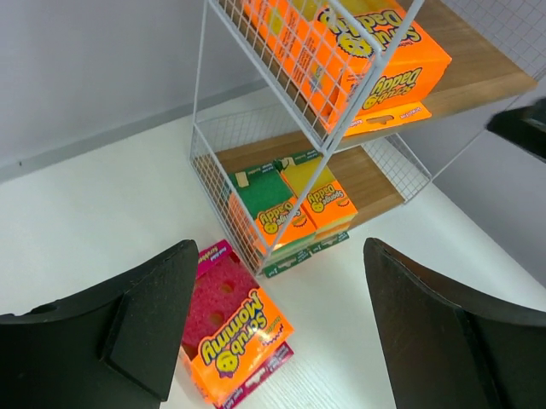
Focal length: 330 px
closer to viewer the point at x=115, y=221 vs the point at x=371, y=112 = The point at x=371, y=112.
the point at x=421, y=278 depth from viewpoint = 10 cm.
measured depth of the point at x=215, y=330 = 34 cm.
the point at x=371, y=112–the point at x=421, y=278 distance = 17 cm.
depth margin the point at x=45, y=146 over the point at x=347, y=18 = 25 cm.
